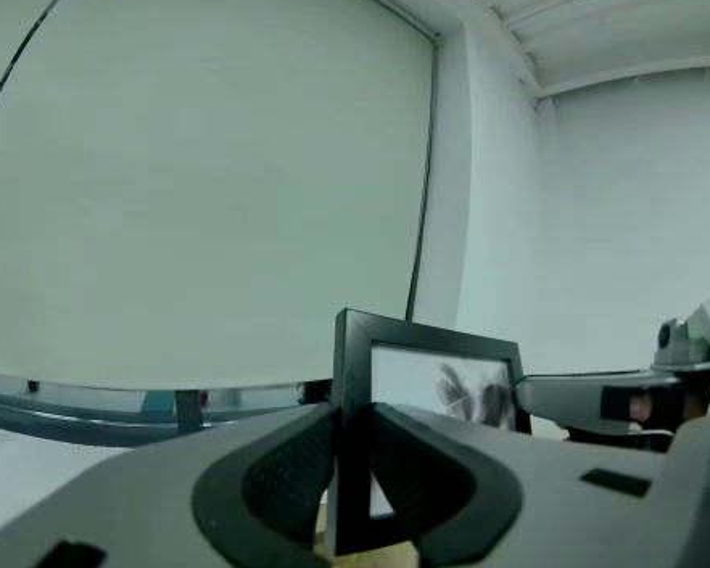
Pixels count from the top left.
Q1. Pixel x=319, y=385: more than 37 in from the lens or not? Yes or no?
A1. yes

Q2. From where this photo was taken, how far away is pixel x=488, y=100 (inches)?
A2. 39.2 in

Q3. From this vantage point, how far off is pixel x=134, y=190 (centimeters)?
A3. 50.5 cm

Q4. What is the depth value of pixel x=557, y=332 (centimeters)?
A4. 134.8 cm

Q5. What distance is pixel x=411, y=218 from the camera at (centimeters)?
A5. 106.0 cm

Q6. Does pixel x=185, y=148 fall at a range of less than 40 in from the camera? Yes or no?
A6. yes

